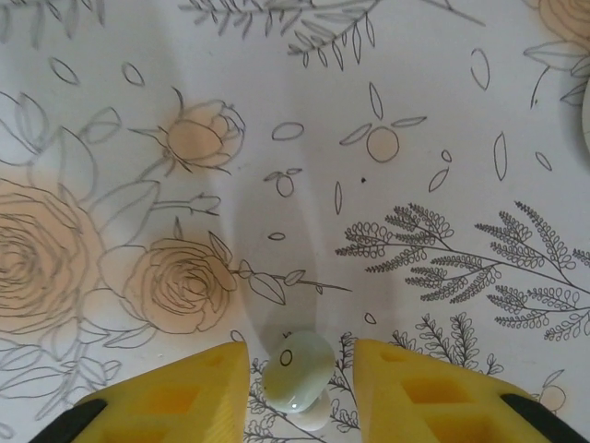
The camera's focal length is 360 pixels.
**Question:** depth from camera for pixel <348, 306>
Give it in centimetres. Digits only.
**Answer:** 10

**Question:** I'd like to know the distance between pixel <235, 342> and pixel <361, 163>. Give it in centimetres. Digits only.
**Answer:** 6

**Question:** Find the distance between pixel <235, 342> and the camera. Give it in centimetres. Digits only.
**Answer:** 9

**Question:** What's the depth to pixel <469, 15>? Give it in centimetres. Digits only.
**Answer:** 9

**Question:** Say the depth of pixel <268, 336>. Give it in centimetres. Digits only.
**Answer:** 10

**Question:** How far would I have to move to get from pixel <348, 306> to pixel <459, 142> in a straight line? Give it in centimetres. Digits only.
**Answer:** 6

**Question:** So how far away from us is pixel <275, 138> in this picture? Give it in centimetres. Digits only.
**Answer:** 9

**Question:** Taking depth into account, what's the distance between pixel <268, 336> and pixel <469, 15>? Give it in centimetres. Digits only.
**Answer:** 10

